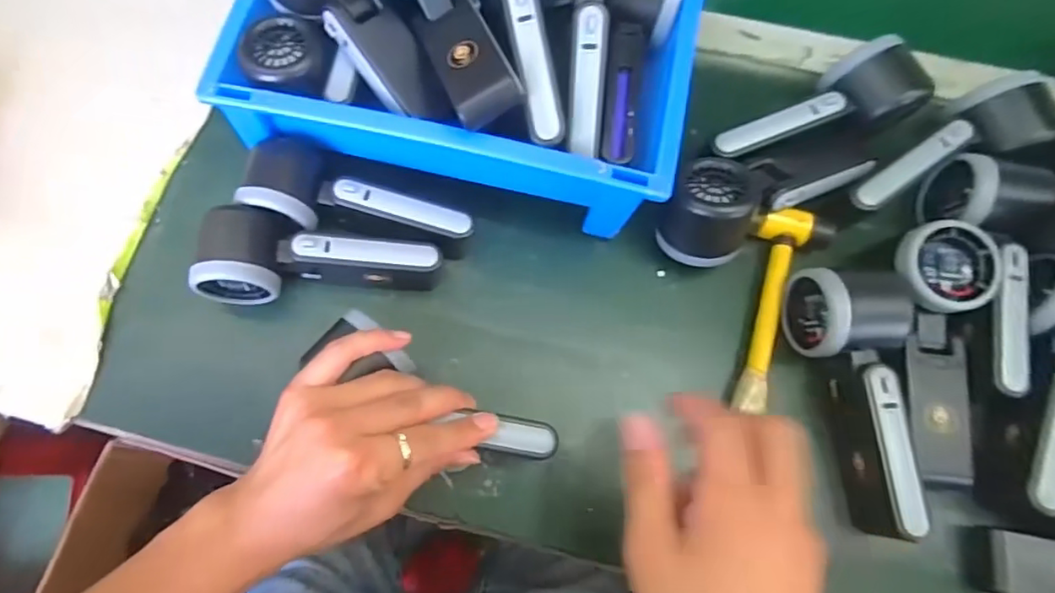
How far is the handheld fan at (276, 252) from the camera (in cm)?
41.0
